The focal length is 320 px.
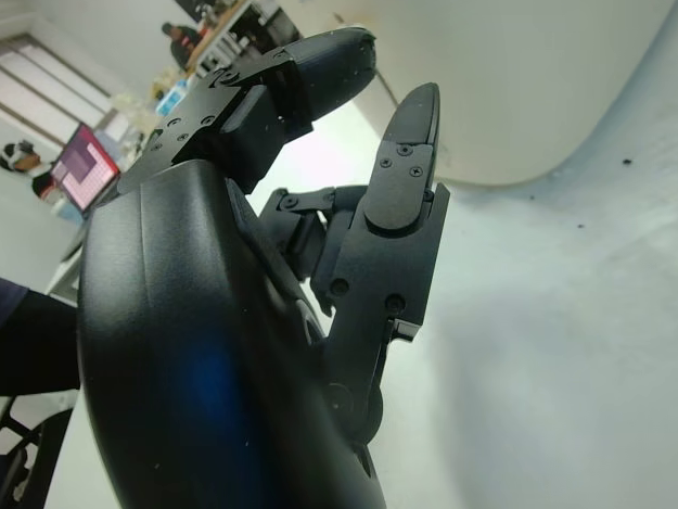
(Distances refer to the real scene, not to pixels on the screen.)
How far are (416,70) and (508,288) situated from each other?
109 mm

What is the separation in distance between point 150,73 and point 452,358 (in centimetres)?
416.3

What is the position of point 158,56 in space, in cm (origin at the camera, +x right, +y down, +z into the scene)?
(-181.0, -198.5, 311.4)

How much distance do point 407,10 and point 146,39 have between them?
399.4cm

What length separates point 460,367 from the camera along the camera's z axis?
0.500 ft

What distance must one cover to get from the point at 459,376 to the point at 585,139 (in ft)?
0.416

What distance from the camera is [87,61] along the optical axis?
10.433 ft

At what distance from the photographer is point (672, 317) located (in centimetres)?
11.4

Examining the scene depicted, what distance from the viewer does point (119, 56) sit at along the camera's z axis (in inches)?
123.90

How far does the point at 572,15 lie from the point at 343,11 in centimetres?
9.4

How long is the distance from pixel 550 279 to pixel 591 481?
0.074 metres

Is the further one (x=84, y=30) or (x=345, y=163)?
(x=84, y=30)

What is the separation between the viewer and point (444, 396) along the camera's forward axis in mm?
152

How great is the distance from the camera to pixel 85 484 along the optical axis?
1.125 ft

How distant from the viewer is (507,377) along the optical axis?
0.139m

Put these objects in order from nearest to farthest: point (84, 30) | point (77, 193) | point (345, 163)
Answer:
point (345, 163) < point (77, 193) < point (84, 30)

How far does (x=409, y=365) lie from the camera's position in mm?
170

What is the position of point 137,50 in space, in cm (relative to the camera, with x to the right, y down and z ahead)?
(-202.4, -204.6, 309.0)

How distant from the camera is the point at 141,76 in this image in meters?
3.261

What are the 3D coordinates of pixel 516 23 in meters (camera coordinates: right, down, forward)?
(0.070, -0.091, 0.126)

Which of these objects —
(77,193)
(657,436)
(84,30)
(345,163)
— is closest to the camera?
(657,436)

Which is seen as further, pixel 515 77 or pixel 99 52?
pixel 99 52
